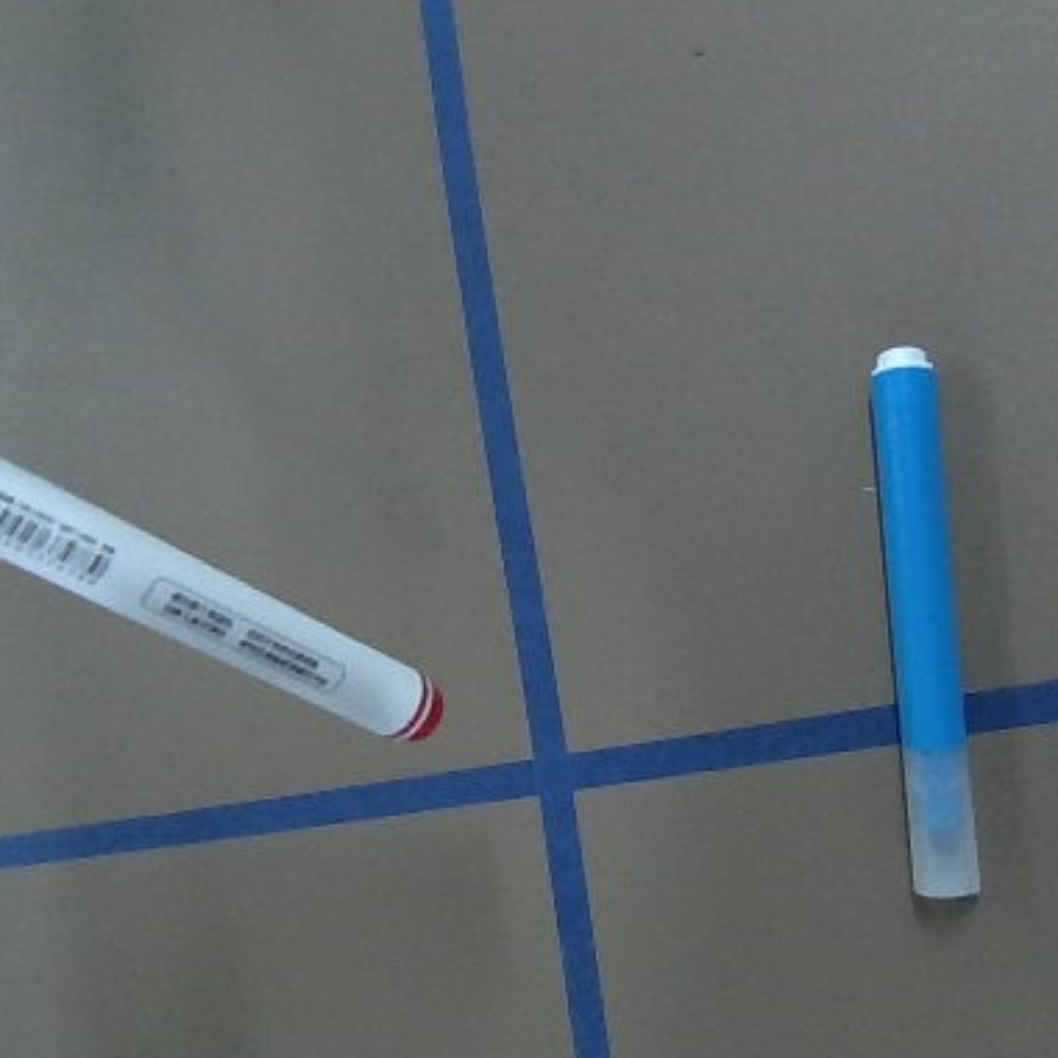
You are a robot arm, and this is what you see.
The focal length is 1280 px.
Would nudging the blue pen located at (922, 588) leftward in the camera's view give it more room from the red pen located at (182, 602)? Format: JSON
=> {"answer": "no"}
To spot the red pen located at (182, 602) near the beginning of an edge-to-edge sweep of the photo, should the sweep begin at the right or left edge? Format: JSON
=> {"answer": "left"}
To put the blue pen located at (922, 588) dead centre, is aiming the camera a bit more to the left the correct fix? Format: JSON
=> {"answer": "no"}
